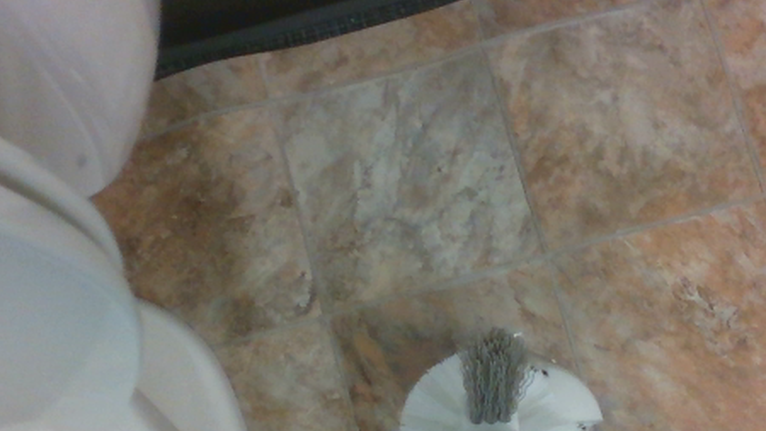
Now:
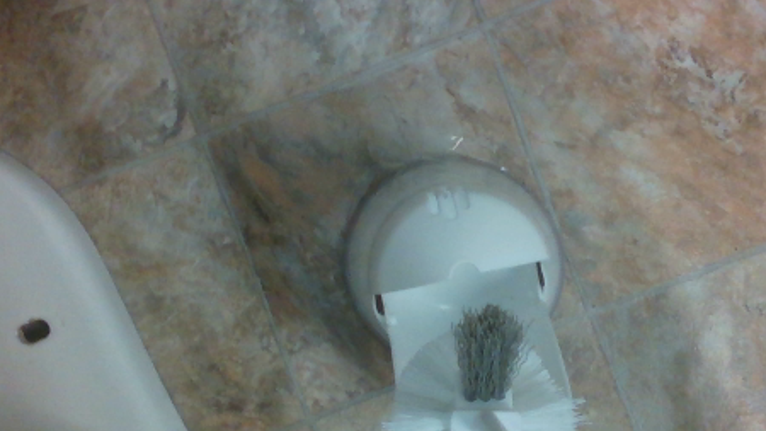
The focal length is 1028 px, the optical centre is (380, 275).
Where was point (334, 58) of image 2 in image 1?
[433, 268]
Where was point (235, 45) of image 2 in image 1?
[360, 251]
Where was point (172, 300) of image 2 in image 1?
out of view
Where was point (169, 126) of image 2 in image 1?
[302, 306]
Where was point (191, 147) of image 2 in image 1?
[317, 323]
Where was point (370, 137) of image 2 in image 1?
[454, 327]
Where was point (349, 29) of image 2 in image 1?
[446, 248]
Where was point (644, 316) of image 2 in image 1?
out of view
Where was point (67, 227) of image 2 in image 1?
[219, 374]
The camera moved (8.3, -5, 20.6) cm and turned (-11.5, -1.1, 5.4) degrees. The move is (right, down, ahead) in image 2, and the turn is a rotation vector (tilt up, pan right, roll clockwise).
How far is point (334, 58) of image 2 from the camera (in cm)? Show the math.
Same point in image 1: (433, 268)
Lens distortion: small
Corrected for the turn = (433, 268) rotated by (11.5, 1.1, -5.4) degrees = (443, 53)
Parallax in x = 443 - 334 = 109 px
Pixels from centre = 443 - 380 = 63 px
Depth = (focal length * move right - pixels from centre * move ahead) / parallax = (1028 * 8.3 - 63 * 20.6) / 109 = (8532.4 - 1297.8) / 109 = 7234.6 / 109 = 66.4 cm
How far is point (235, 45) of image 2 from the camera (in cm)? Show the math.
Same point in image 1: (360, 251)
Lens distortion: small
Corrected for the turn = (360, 251) rotated by (11.5, 1.1, -5.4) degrees = (367, 42)
Parallax in x = 367 - 235 = 132 px
Pixels from centre = 367 - 380 = -13 px
Depth = (focal length * move right - pixels from centre * move ahead) / parallax = (1028 * 8.3 - (-13) * 20.6) / 132 = (8532.4 - (-267.8)) / 132 = 8800.2 / 132 = 66.7 cm
